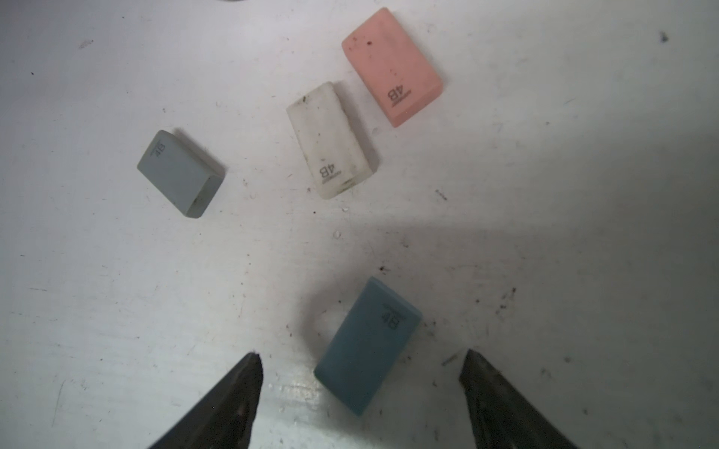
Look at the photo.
Sweeping the gripper from the image's right edge toward its left edge, which object does it meet first, the pink eraser located at 400,78 or the dark grey eraser located at 176,170? the pink eraser
With pixel rows counted downward from the top edge, which has the larger row number, the white eraser located at 338,164 or the pink eraser located at 400,78? the white eraser
If objects were handed over in order from the top of the image to the bottom, which of the pink eraser located at 400,78 or the white eraser located at 338,164 would be handed over first? the pink eraser
From the camera's view, which side of the dark grey eraser located at 176,170 should you push, right or left, to slide it toward the blue eraser located at 378,326? left
